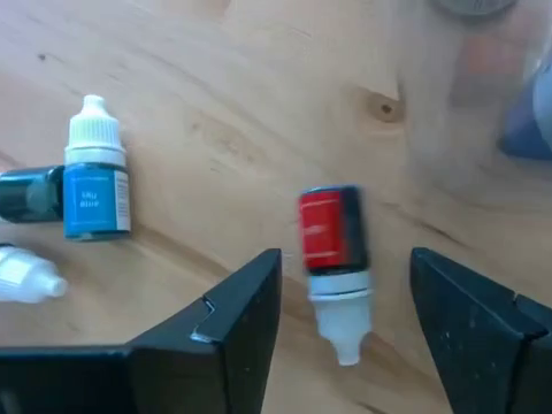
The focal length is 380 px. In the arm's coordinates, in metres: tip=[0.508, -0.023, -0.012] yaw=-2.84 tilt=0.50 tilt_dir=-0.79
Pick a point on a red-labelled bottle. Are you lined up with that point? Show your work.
Red-labelled bottle: at (331, 235)
Where the gripper would land: (356, 270)
Offset right in the picture ≈ -0.004 m
Offset up in the picture ≈ 0.011 m
Picture right, in the arm's axes = (cos(yaw), sin(yaw)) = (cos(-2.84), sin(-2.84)) = (-0.955, -0.297)
Picture up, in the arm's axes = (-sin(yaw), cos(yaw)) = (0.297, -0.955)
Move = offset right · picture right + offset up · picture up = -0.004 · (-0.955, -0.297) + 0.011 · (0.297, -0.955) = (0.007, -0.009) m
Target = tip + move = (0.508, -0.023) + (0.007, -0.009) = (0.515, -0.032) m
Distance to move = √(0.007² + (-0.009)²) = 0.011 m
Lined up (within 0.02 m)? 0.011 < 0.02, so yes
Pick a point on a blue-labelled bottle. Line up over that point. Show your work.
Blue-labelled bottle: at (97, 173)
Where the gripper would land: (356, 270)
Offset right in the picture ≈ -0.072 m
Offset up in the picture ≈ 0.028 m
Picture right, in the arm's axes = (cos(yaw), sin(yaw)) = (cos(-2.84), sin(-2.84)) = (-0.955, -0.297)
Picture up, in the arm's axes = (-sin(yaw), cos(yaw)) = (0.297, -0.955)
Move = offset right · picture right + offset up · picture up = -0.072 · (-0.955, -0.297) + 0.028 · (0.297, -0.955) = (0.077, -0.005) m
Target = tip + move = (0.508, -0.023) + (0.077, -0.005) = (0.585, -0.028) m
Distance to move = √(0.077² + (-0.005)²) = 0.077 m
Lined up already (within 0.02 m)? 0.077 ≥ 0.02, so no
